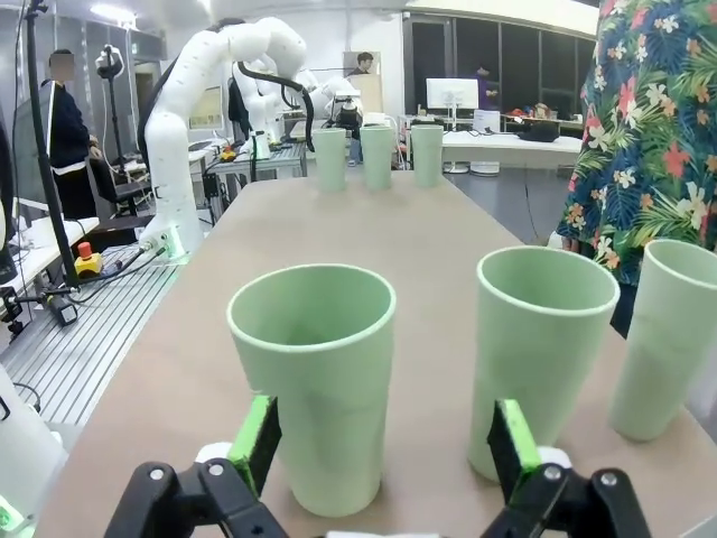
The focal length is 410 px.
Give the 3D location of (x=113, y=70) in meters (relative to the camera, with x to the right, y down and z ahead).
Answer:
(-1.650, -1.424, 2.061)

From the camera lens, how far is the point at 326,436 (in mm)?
203

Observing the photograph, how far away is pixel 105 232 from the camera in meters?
2.174

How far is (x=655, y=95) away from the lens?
492 mm

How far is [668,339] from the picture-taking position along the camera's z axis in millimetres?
231

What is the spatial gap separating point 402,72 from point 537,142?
3923 millimetres

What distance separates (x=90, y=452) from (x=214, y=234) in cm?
57.4

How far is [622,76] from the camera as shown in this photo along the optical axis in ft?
1.761

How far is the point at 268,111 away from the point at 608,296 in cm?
259.5

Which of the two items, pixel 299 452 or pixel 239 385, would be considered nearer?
pixel 299 452

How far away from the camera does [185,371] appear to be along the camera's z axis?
411mm

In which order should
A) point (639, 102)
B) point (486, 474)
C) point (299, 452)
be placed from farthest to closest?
1. point (639, 102)
2. point (486, 474)
3. point (299, 452)

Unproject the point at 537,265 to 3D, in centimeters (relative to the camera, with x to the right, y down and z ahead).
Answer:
(12.2, -1.2, 25.8)

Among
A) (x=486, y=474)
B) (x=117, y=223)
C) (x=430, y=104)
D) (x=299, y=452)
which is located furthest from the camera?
(x=430, y=104)

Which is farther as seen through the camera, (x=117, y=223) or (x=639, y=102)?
(x=117, y=223)

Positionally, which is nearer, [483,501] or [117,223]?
[483,501]

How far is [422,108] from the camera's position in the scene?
5454 millimetres

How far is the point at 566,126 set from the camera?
5.640m

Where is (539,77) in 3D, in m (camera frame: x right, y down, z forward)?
(2.822, -3.214, 5.293)

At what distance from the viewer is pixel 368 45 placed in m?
4.998

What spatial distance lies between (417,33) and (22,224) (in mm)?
5571

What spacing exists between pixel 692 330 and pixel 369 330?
235 millimetres

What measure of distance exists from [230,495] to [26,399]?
29.79 inches
